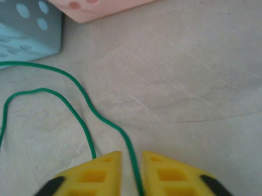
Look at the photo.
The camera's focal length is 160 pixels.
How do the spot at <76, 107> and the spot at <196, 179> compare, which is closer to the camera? spot at <196, 179>
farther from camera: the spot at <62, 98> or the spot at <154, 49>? spot at <62, 98>
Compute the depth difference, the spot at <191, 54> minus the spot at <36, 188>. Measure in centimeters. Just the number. -3.2
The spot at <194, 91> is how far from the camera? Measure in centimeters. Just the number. 9.7
